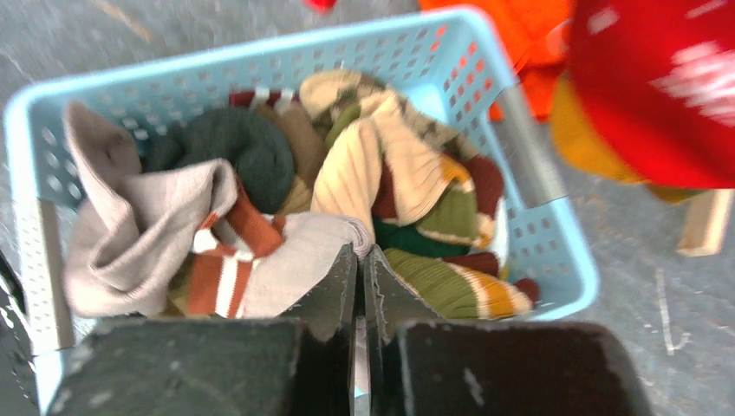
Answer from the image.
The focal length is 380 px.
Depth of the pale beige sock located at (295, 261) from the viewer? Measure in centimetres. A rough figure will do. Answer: I'd estimate 18 cm.
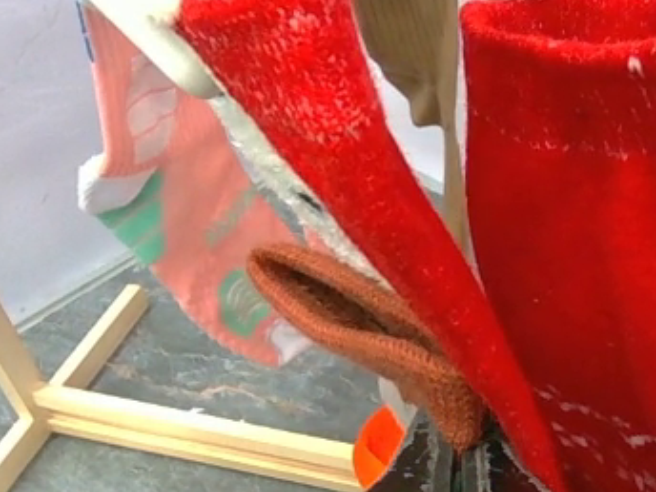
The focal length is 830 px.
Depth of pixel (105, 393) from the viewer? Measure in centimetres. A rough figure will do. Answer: I'd estimate 66 cm.
